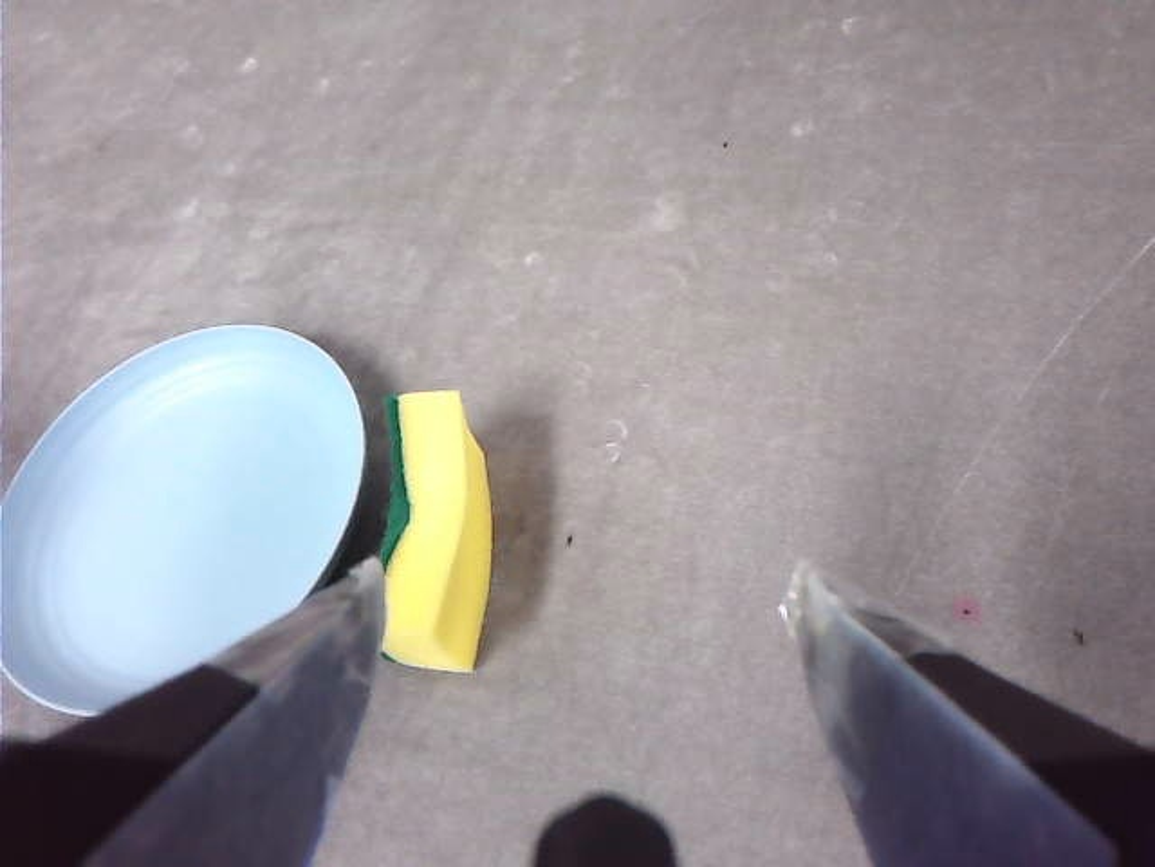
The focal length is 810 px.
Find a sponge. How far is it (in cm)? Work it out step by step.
Pixel: (439, 533)
Edge pixels: (432, 666), (442, 392)
Apparent span = sqrt((442 - 432)^2 + (666 - 392)^2) = 274 px
True span ≈ 10.7 cm
Distance = focal length * true span / apparent span = 810 * 10.7 / 274 = 31.6 cm
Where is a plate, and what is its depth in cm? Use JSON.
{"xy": [177, 510], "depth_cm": 40.4}
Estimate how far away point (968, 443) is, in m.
0.332
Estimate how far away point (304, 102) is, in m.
0.556
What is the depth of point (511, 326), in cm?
41.9
